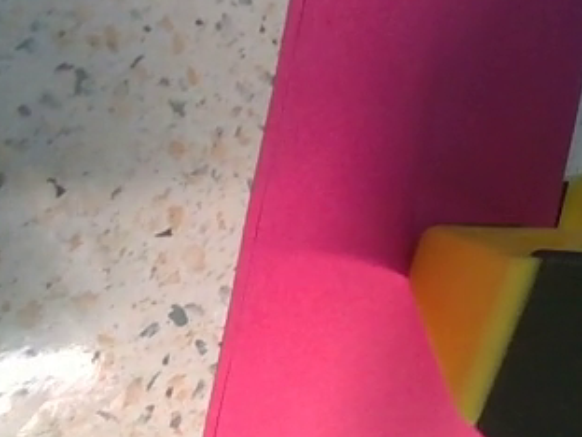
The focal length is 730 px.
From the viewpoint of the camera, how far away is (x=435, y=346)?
146 millimetres

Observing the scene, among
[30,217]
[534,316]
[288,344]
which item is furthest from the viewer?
[288,344]

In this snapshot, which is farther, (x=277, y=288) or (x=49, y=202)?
(x=277, y=288)

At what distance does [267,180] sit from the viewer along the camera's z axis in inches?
5.22

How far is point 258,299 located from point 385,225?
35 mm

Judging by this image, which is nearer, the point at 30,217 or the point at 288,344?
the point at 30,217

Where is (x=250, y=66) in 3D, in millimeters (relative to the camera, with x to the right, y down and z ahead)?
(-7, -26, 122)

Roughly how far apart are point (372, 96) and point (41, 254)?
72 mm

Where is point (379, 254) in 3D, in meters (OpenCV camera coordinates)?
(0.019, 0.008, 0.159)

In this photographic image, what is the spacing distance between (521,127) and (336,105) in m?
0.064

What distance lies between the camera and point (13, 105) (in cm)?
9.6

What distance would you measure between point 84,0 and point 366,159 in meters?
0.068

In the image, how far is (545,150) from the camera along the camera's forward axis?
0.188 metres

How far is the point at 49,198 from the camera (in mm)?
103

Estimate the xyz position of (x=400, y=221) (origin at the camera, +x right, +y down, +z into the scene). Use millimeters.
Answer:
(24, 1, 160)

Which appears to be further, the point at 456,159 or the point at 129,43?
the point at 456,159

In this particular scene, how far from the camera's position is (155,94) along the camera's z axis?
111 millimetres

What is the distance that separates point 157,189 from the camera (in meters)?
0.116

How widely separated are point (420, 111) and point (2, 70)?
89 mm

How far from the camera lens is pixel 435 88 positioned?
0.512 feet

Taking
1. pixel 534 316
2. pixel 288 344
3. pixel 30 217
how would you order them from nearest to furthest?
pixel 30 217 → pixel 534 316 → pixel 288 344

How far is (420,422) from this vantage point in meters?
0.188

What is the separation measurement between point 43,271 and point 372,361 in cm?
8.7
